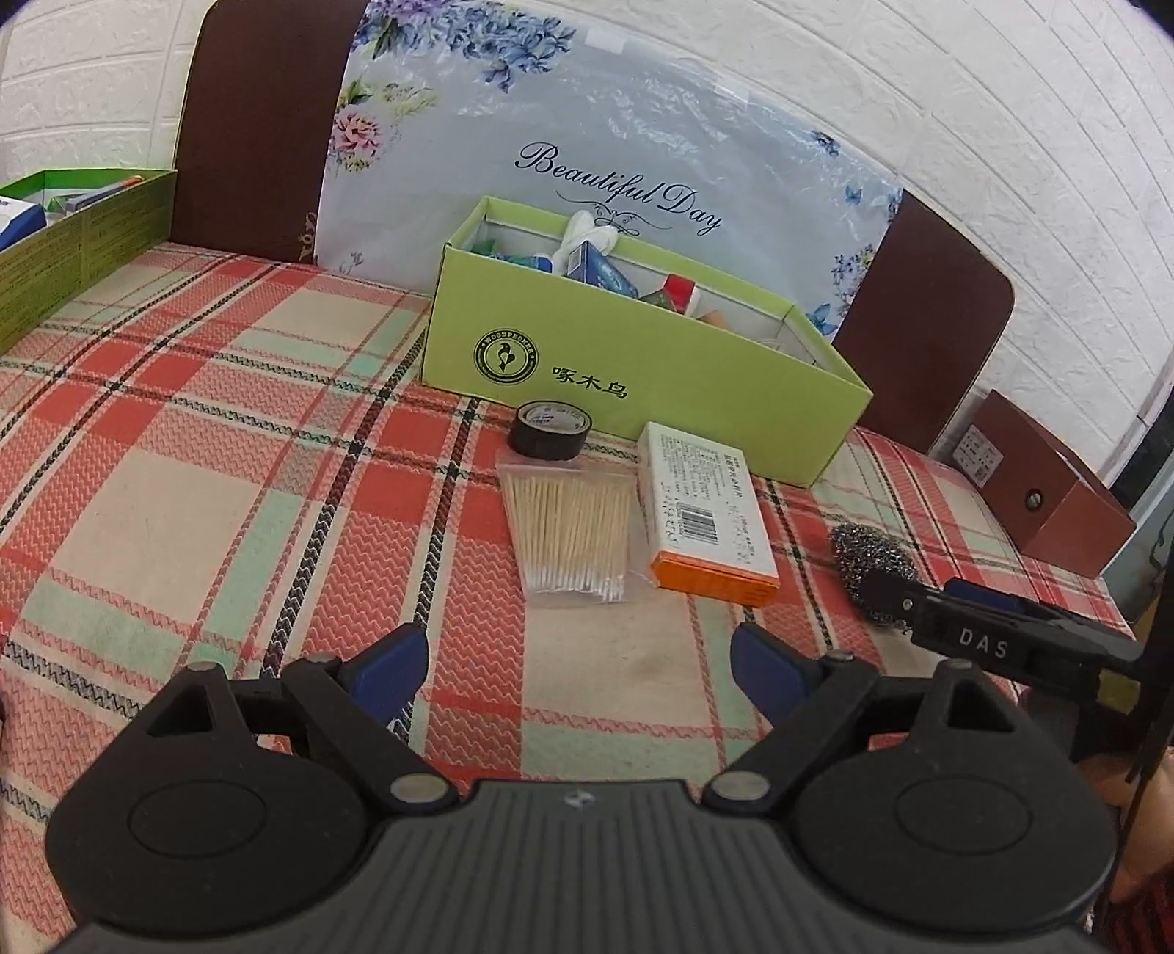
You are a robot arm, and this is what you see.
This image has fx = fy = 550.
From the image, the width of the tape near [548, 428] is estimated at 40 mm.
